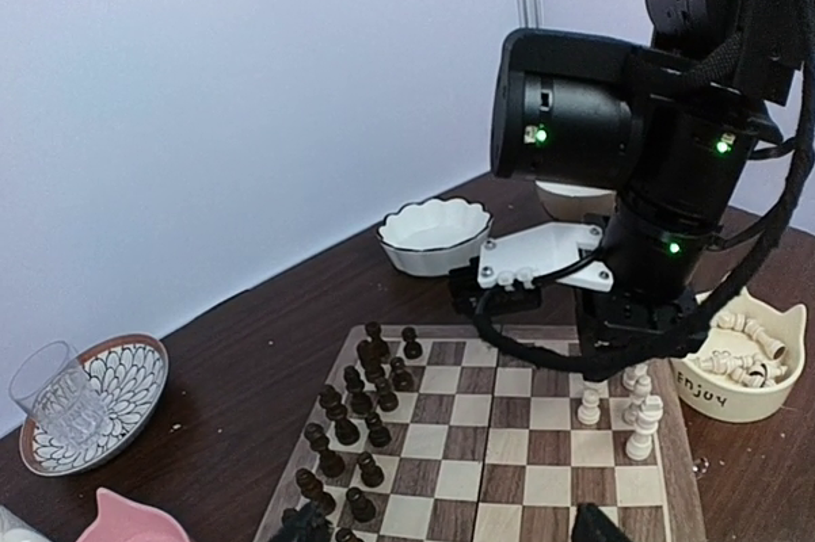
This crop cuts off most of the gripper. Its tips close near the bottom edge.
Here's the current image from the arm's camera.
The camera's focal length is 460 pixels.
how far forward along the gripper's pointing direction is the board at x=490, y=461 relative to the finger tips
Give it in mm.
157

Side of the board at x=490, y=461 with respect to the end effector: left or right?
right

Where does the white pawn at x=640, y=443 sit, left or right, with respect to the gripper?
right

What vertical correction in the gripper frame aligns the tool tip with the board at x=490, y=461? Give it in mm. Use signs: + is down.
+138

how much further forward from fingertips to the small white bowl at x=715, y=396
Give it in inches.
7.2

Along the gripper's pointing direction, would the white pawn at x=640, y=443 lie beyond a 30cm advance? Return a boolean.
False

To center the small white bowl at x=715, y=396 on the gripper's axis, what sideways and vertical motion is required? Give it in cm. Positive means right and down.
[+20.2, +11.1]

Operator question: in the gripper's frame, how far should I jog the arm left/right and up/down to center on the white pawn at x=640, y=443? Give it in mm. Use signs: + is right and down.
[+124, +116]

